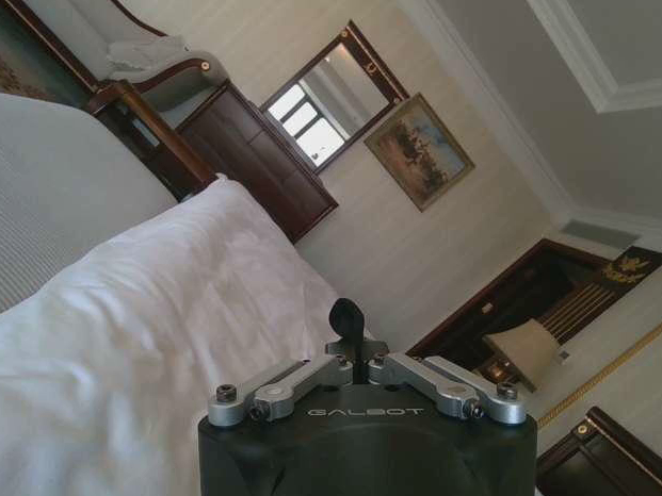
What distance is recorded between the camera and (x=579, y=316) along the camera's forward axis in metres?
2.821

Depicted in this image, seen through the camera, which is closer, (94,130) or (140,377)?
(140,377)

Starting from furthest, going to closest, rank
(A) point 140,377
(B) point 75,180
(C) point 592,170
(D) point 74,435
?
(C) point 592,170 > (B) point 75,180 > (A) point 140,377 > (D) point 74,435

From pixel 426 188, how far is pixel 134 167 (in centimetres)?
274.7

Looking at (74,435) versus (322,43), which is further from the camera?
(322,43)

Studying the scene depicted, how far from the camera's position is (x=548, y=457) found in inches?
84.84

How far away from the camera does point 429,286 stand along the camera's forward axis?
3.847 m

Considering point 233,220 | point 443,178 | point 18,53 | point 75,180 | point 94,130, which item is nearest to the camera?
point 75,180

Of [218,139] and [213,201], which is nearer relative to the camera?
[213,201]

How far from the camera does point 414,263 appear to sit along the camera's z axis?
3.783m

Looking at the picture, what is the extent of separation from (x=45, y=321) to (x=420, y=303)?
372.0 cm

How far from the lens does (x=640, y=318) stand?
2.504 meters

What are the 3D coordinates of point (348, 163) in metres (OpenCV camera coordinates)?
(0.144, -0.707, 3.525)

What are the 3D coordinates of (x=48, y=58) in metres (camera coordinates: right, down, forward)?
(-1.928, -1.300, 2.856)

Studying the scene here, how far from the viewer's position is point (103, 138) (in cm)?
127.9

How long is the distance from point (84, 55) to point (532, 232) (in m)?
3.720

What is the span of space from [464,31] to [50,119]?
307.9 cm

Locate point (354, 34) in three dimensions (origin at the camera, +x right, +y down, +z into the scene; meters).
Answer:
(0.181, -1.638, 3.223)

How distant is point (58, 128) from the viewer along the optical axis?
41.13 inches

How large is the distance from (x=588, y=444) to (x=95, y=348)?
2483mm

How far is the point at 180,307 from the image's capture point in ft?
1.639

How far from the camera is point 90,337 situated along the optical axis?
336 millimetres

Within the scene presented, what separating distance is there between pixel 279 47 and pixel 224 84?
27.57 inches
